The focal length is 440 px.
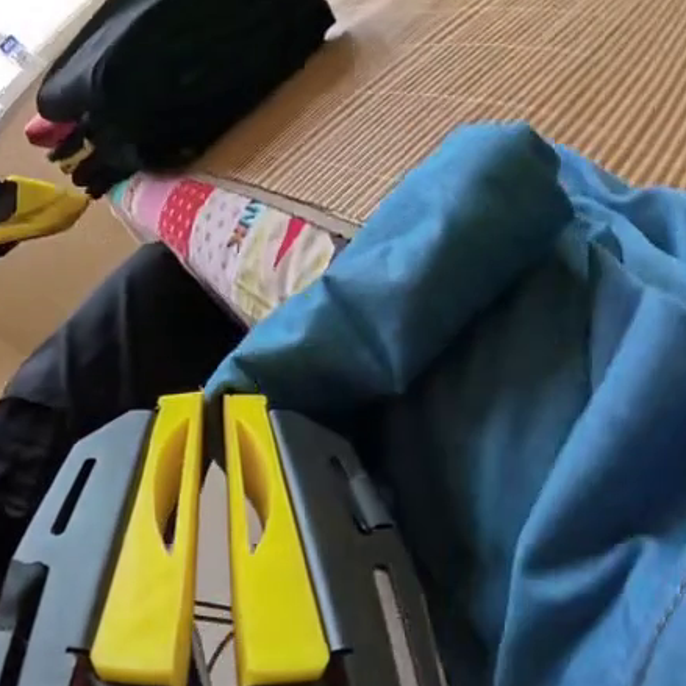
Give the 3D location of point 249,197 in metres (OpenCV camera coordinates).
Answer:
(-0.086, -0.145, 0.418)

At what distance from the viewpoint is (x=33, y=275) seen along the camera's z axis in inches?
60.25

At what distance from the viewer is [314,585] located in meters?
0.067

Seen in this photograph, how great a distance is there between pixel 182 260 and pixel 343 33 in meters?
0.464

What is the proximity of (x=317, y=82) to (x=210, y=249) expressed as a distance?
0.298 meters

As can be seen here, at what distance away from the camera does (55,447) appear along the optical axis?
350mm

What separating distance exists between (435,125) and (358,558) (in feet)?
1.132

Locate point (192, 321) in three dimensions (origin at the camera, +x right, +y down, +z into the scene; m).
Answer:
(-0.172, -0.028, 0.490)

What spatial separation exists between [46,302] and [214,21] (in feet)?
5.213

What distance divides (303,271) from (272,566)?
0.841 feet

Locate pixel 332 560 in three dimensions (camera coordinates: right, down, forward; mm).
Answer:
(0, 38, 72)

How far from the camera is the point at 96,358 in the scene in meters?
0.422

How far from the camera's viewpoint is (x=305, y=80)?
1.879 feet

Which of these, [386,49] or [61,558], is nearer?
[61,558]

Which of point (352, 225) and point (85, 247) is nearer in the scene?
point (352, 225)

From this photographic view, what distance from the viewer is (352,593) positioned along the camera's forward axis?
0.219 ft

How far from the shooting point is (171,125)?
55.2cm

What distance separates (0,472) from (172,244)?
338 mm

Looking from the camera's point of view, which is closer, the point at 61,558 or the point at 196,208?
the point at 61,558

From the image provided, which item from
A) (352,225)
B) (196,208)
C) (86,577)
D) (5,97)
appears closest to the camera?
(86,577)

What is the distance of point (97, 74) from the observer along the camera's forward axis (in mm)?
430

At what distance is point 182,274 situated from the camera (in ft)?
1.679

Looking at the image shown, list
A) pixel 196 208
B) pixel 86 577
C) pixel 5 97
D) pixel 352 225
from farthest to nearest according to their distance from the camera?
pixel 5 97 > pixel 196 208 > pixel 352 225 > pixel 86 577
